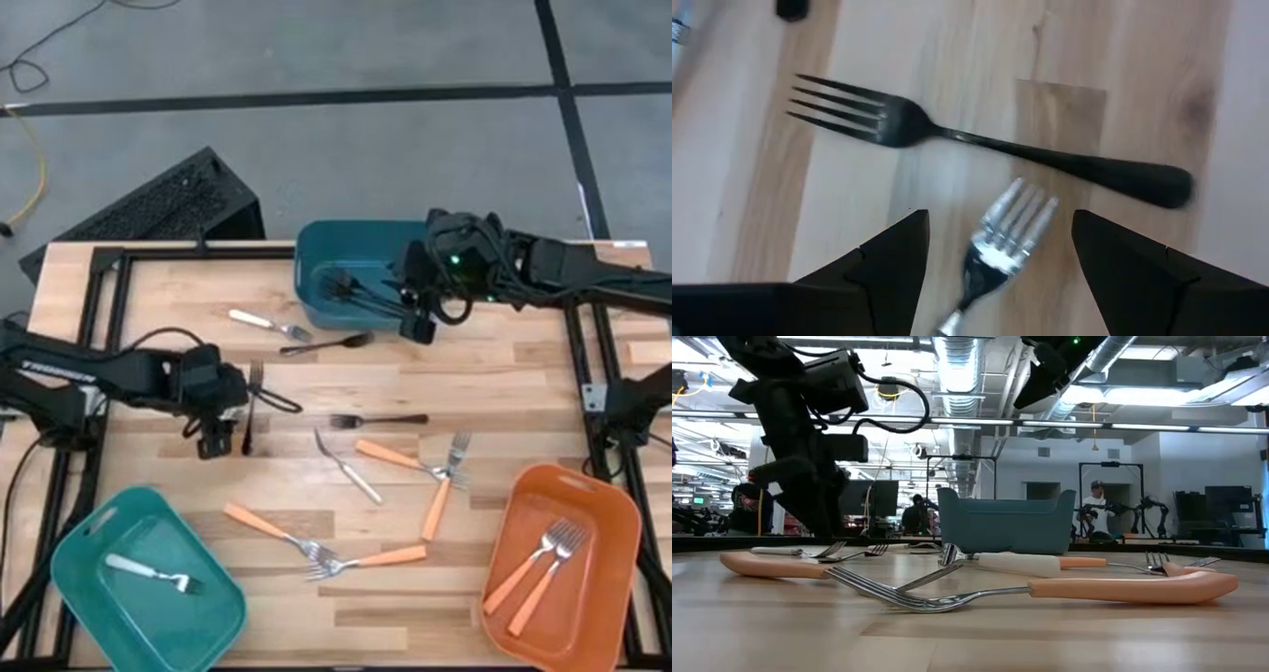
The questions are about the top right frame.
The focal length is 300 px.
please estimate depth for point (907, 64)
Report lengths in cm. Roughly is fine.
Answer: From the look of it, point (907, 64) is 14 cm from the camera.
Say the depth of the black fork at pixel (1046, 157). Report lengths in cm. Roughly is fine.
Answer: From the look of it, the black fork at pixel (1046, 157) is 13 cm from the camera.
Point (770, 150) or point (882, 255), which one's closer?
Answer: Measured from the camera, the closer of point (882, 255) and point (770, 150) is point (882, 255).
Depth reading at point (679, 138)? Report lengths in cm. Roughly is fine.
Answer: Measured from the camera, point (679, 138) is 15 cm away.
